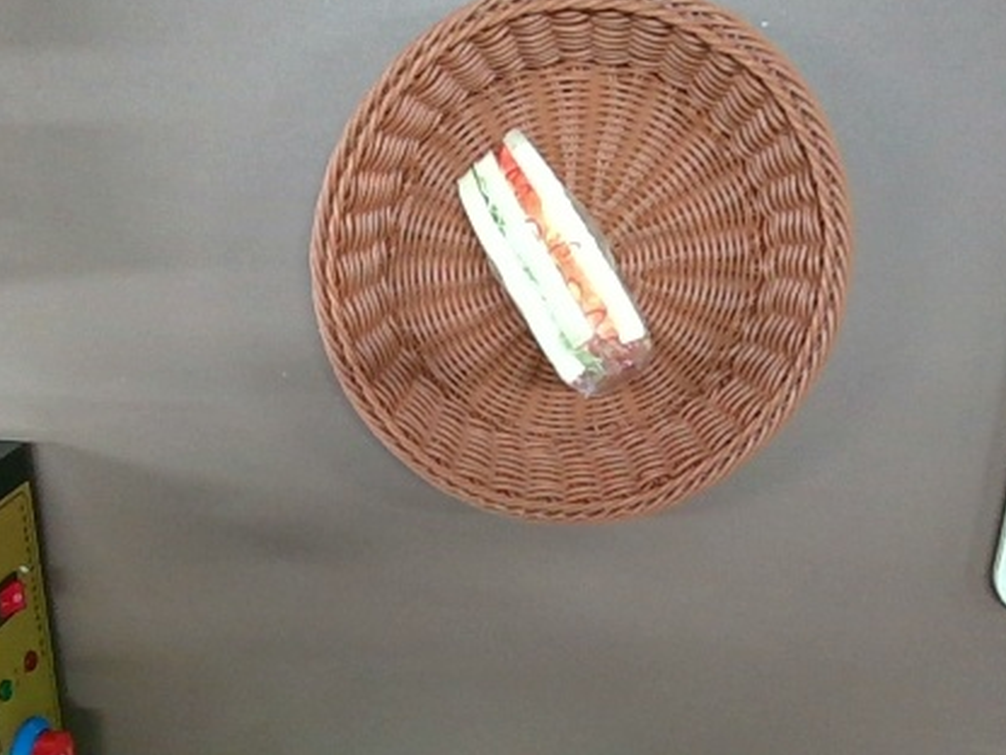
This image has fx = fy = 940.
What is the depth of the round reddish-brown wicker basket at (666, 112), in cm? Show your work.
Physical size ≈ 29.1 cm
Edges: (313, 248), (850, 248)
Size in the image = 850 - 313 = 537 px
Distance from the camera = focal length × physical size / size in the image = 940 × 29.1 / 537 = 50.9 cm
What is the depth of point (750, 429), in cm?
54.5
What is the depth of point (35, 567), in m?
0.62
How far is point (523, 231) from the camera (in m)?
0.49
